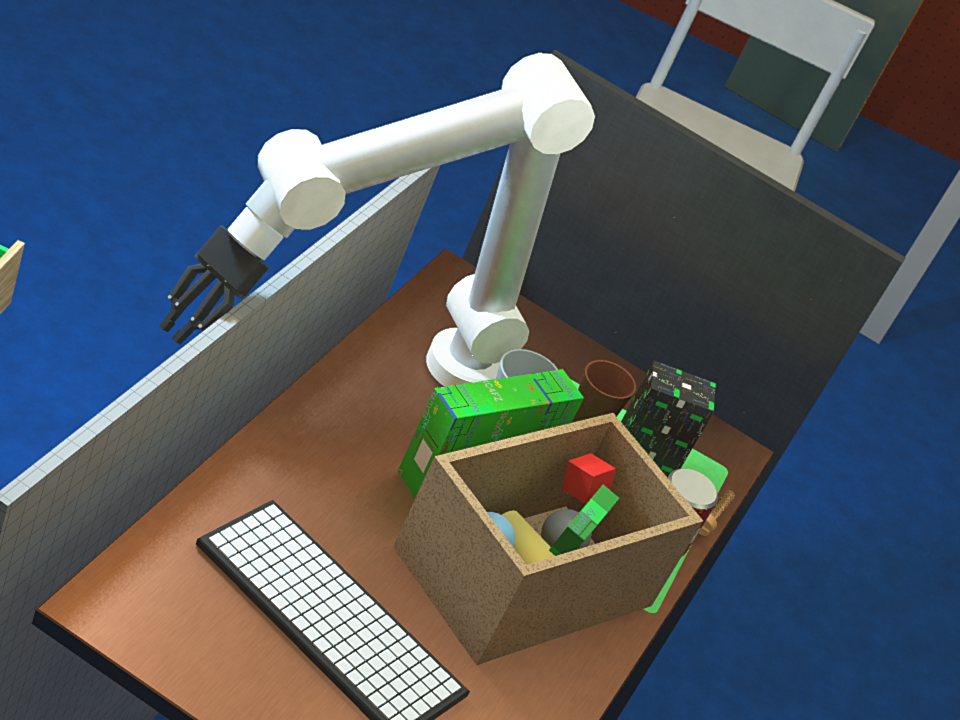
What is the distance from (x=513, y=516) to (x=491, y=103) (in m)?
0.53

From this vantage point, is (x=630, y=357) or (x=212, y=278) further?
(x=630, y=357)

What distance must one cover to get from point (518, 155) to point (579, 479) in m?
0.43

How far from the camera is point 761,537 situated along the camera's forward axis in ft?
13.53

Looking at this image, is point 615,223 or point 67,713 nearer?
point 67,713

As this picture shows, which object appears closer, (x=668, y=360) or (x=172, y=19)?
(x=668, y=360)

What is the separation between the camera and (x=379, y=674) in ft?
7.15

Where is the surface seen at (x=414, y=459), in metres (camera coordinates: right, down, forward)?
(-0.087, 0.132, 2.434)

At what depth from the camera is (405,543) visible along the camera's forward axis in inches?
92.16

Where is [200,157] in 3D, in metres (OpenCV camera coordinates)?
(-0.679, -0.492, 4.466)

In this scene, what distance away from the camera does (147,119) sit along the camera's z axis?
4.51 meters

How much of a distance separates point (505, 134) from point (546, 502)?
1.659 feet

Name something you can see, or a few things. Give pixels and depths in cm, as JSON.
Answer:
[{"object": "block", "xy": [587, 477], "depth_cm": 237.0}]

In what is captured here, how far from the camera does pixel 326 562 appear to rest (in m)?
2.28

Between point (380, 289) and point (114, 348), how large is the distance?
1.11m

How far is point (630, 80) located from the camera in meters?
5.48

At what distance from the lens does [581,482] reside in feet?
7.81

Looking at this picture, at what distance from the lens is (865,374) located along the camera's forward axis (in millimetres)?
4748
